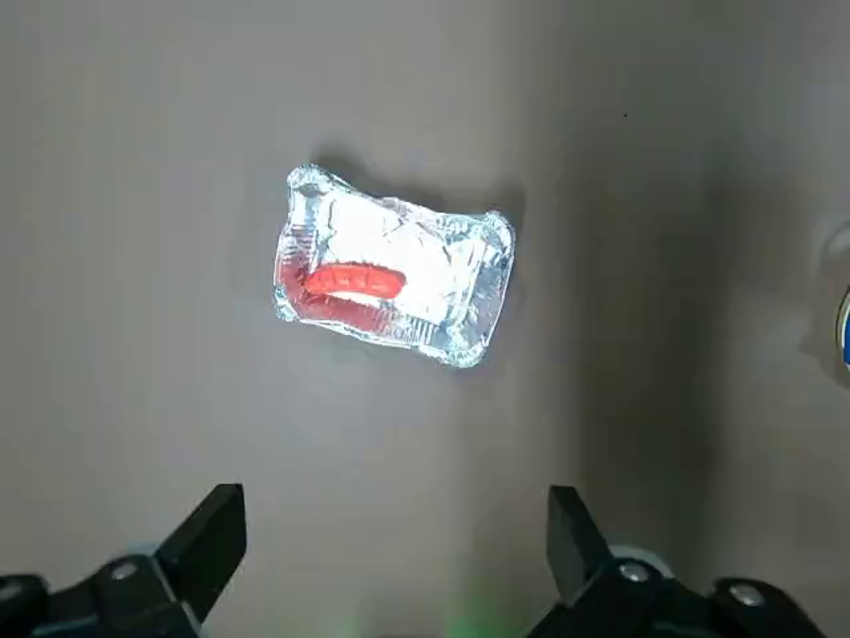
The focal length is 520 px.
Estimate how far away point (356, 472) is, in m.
0.61
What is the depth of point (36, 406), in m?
0.60
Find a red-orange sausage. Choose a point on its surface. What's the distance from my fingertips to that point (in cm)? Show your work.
Where the fingertips would meet: pixel (400, 493), depth ≈ 15.6 cm
Red-orange sausage: pixel (379, 282), depth ≈ 53.0 cm
Ahead = object depth − fingertip depth = 53.0 − 15.6 = 37.4 cm
Right of the fingertips ≈ -4.1 cm
Down from the fingertips ≈ -9.6 cm
Distance = √(ahead² + right² + down²) = √(37.4² + (-4.1)² + (-9.6)²) = 38.8 cm
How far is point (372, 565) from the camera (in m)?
0.64
